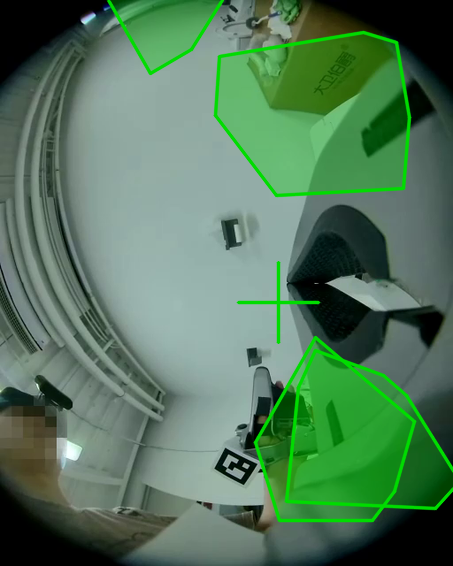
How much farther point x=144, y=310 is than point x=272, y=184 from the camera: forty-three centimetres.
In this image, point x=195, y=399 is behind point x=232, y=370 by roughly thirty centimetres.
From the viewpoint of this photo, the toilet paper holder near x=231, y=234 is eighty-two centimetres away.
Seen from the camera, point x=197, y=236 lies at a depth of eighty-four centimetres.
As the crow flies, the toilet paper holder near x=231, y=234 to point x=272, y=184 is forty-one centimetres.
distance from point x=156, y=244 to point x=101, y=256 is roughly sixty-one centimetres
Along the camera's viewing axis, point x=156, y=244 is eighty-seven centimetres out.
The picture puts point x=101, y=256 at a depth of ninety-two centimetres.
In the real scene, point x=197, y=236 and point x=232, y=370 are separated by one hundred forty-six centimetres, point to point.
